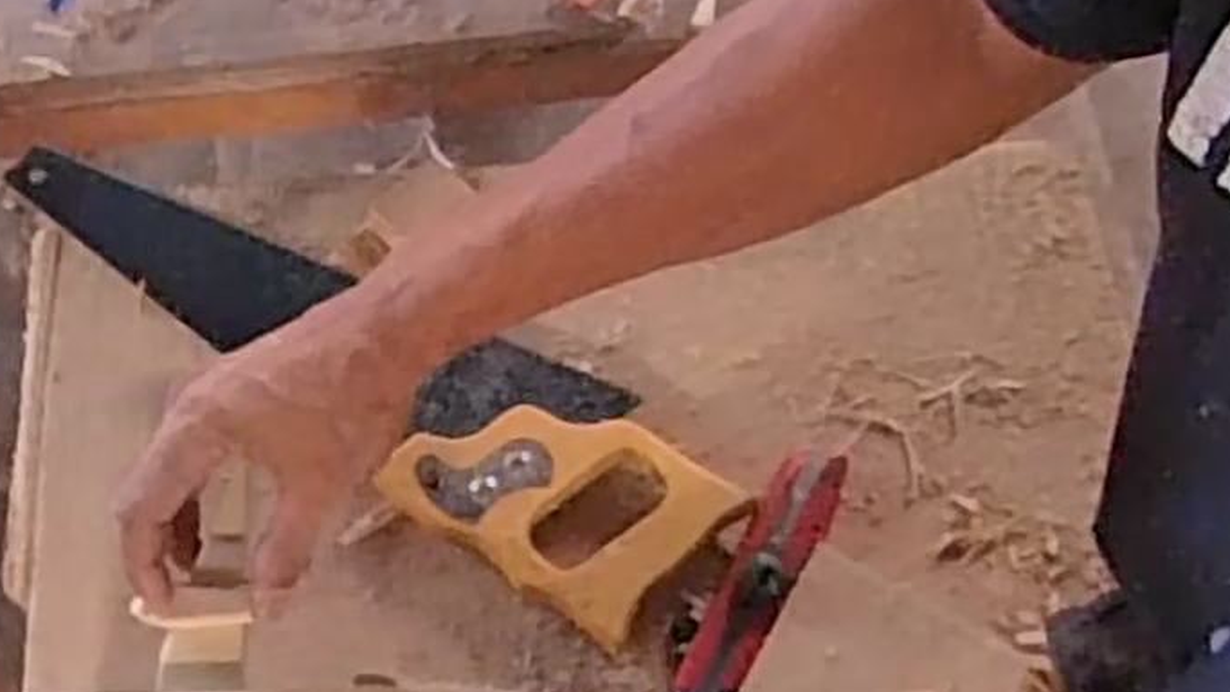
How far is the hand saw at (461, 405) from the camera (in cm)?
66.5
